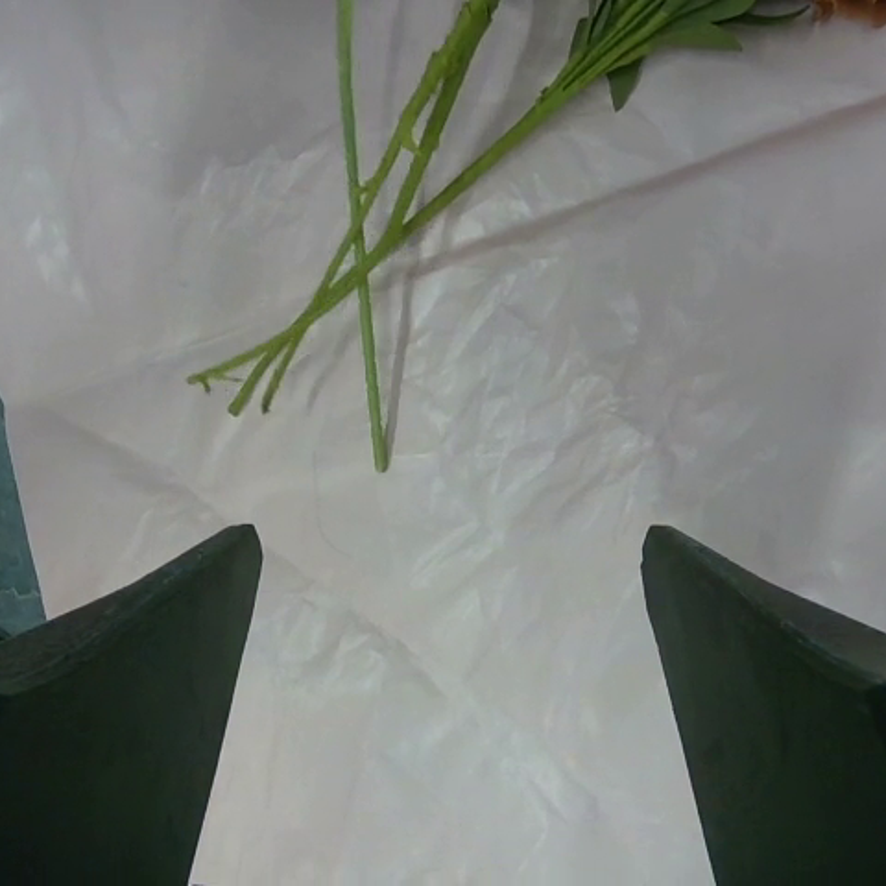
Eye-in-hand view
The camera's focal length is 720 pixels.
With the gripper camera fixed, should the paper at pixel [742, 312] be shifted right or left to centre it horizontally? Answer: Left.
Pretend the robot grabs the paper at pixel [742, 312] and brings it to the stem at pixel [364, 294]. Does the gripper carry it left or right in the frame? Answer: Left.
